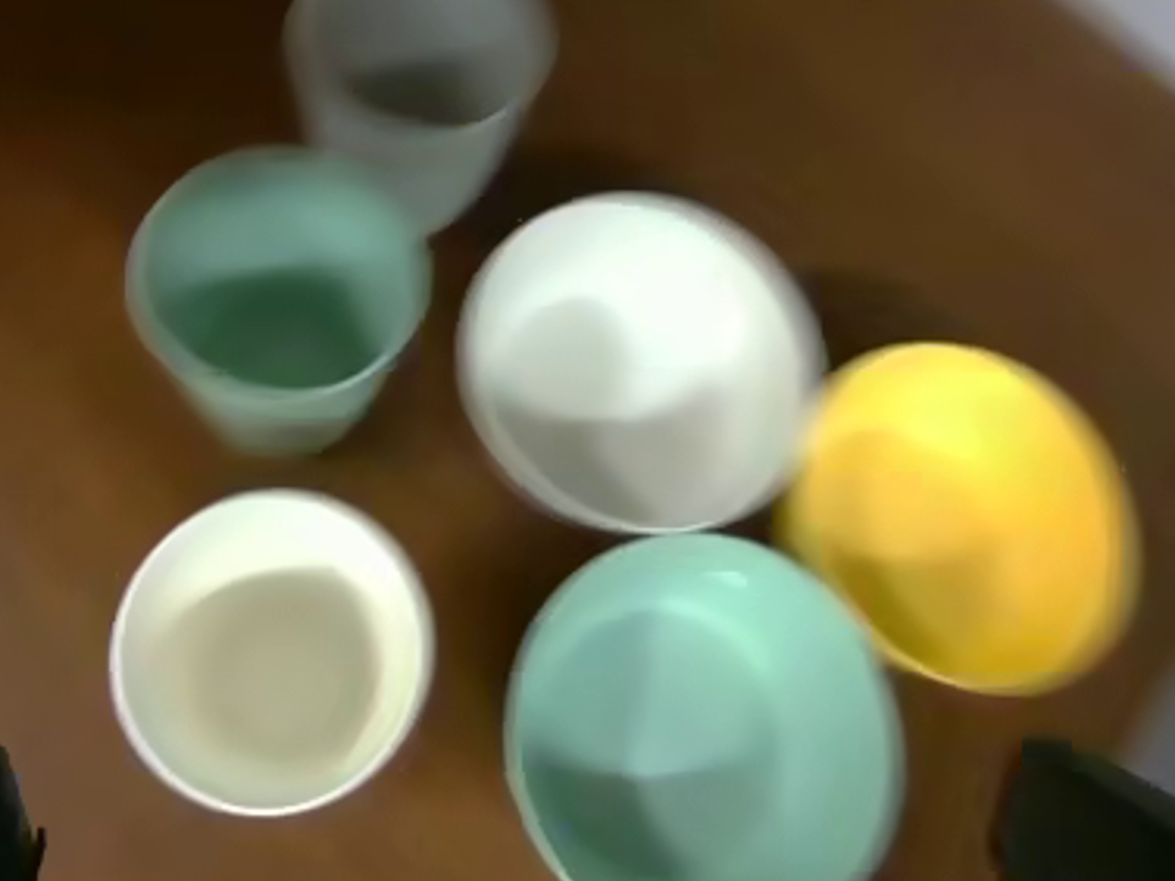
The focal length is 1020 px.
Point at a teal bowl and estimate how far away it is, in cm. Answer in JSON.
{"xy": [704, 738], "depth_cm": 34.1}
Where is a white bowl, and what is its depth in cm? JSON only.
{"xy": [639, 357], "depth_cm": 38.4}
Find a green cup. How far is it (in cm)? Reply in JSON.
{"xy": [279, 295], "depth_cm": 34.4}
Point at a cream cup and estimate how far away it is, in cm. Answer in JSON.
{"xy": [273, 648], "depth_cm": 32.4}
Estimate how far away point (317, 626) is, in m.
0.329
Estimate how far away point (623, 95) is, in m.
0.424
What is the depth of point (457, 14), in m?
0.341
